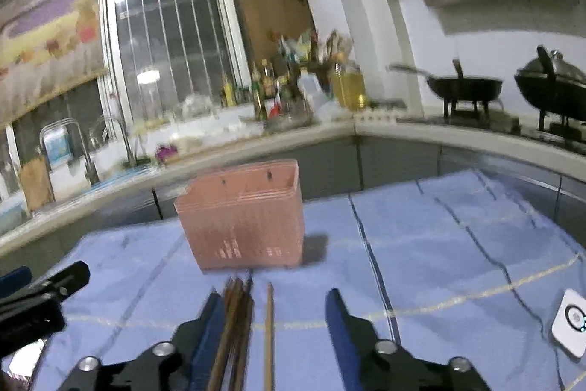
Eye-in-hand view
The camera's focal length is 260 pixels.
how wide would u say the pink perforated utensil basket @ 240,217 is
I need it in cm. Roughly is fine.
approximately 16 centimeters
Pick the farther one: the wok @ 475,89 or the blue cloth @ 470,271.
the wok
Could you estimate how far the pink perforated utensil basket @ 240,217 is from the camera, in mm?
approximately 323 millimeters
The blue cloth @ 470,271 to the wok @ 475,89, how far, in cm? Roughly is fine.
approximately 71 centimeters
